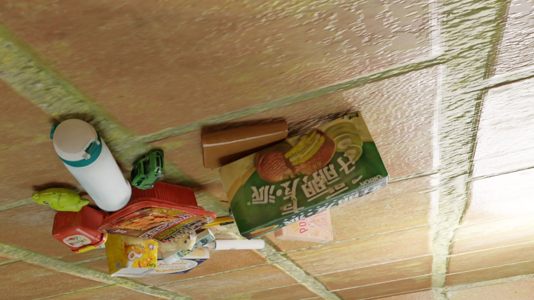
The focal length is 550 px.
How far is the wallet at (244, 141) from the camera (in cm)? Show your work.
Endpoints: (201, 150), (286, 137)
True size ≈ 13.4 cm
Size in the image = √((286 − 201)² + (150 − 137)²) = 86 px
Depth = focal length × true size / size in the image = 550 × 13.4 / 86 = 85.7 cm
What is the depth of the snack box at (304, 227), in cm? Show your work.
Endpoints: (275, 237), (330, 216)
True size ≈ 12.9 cm
Size in the image = √((330 − 275)² + (237 − 216)²) = 59 px
Depth = focal length × true size / size in the image = 550 × 12.9 / 59 = 120.3 cm
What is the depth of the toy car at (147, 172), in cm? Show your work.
Endpoints: (150, 151), (150, 188)
True size ≈ 6.1 cm
Size in the image = 188 − 151 = 37 px
Depth = focal length × true size / size in the image = 550 × 6.1 / 37 = 90.7 cm
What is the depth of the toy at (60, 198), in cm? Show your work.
Endpoints: (32, 198), (88, 200)
True size ≈ 10.2 cm
Size in the image = √((88 − 32)² + (200 − 198)²) = 56 px
Depth = focal length × true size / size in the image = 550 × 10.2 / 56 = 100.2 cm
